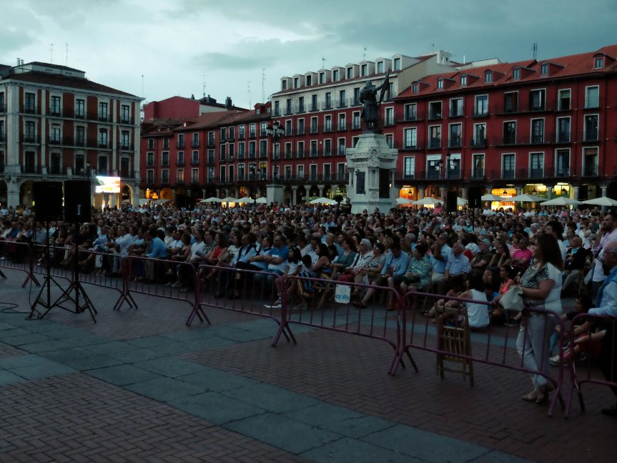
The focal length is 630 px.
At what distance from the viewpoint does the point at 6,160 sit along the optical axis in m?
63.3

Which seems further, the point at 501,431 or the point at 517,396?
the point at 517,396

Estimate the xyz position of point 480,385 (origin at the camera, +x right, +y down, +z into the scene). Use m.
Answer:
(1.97, 1.76, 7.25)

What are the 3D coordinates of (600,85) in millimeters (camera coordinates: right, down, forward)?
(23345, -11646, 50529)

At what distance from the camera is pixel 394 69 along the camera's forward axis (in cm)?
6637

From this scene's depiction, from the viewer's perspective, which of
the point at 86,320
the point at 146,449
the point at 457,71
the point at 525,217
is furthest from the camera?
the point at 457,71

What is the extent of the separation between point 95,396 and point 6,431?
1098mm

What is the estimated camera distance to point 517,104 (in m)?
55.4

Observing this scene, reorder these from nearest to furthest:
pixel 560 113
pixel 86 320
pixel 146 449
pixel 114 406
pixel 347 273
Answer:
pixel 146 449 < pixel 114 406 < pixel 86 320 < pixel 347 273 < pixel 560 113

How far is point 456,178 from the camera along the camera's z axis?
2309 inches

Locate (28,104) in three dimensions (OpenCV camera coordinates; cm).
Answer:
(-2855, -1296, 6369)

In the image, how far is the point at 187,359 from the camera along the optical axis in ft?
26.5

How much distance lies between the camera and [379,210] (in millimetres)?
30188

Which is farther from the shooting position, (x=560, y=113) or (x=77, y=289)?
(x=560, y=113)

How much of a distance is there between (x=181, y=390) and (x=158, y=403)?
462 mm

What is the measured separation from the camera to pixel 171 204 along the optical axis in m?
77.6

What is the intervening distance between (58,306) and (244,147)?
6701 cm

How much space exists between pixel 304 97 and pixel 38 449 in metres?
70.2

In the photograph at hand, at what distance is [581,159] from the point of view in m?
51.8

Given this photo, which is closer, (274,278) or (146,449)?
(146,449)

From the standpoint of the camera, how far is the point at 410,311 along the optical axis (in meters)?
11.1

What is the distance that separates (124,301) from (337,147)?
188ft

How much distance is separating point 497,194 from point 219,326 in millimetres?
49742
